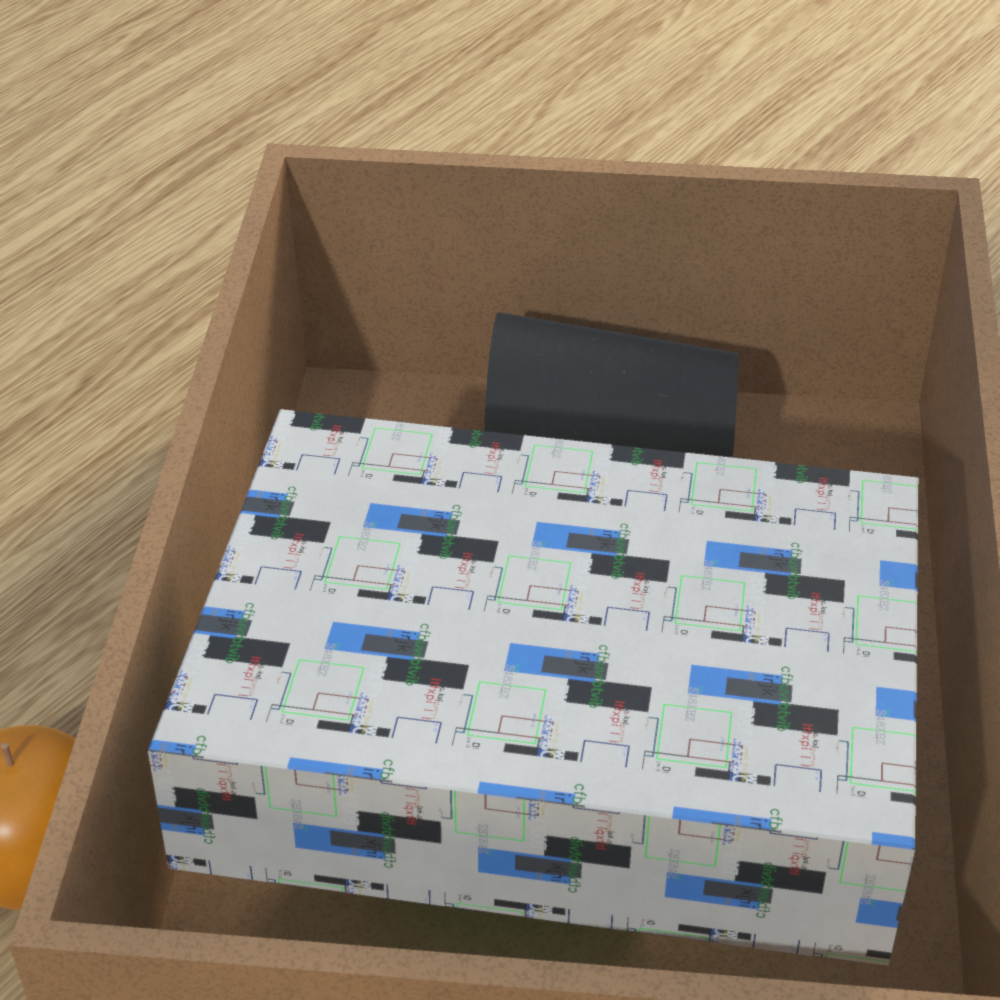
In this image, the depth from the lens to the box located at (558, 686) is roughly 23.5 in.
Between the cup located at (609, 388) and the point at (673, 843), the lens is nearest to the point at (673, 843).
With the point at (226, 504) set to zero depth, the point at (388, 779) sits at -7.7 in.
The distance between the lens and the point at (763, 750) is 22.8 in.
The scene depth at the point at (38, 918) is 22.4 in.
